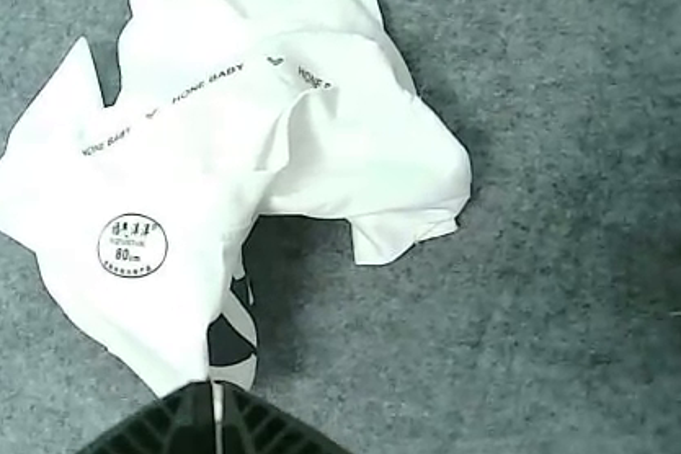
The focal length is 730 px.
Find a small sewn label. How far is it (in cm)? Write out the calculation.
Position in the image: (133, 240)
Edges: (133, 214), (133, 276)
Span in pixels = 276 - 214 = 62 px
Real span ≈ 2.1 cm
Distance from the camera = focal length * real span / span in pixels = 730 * 2.1 / 62 = 24.7 cm
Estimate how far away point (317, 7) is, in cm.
29.3
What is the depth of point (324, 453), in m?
0.110
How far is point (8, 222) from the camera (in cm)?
29.7
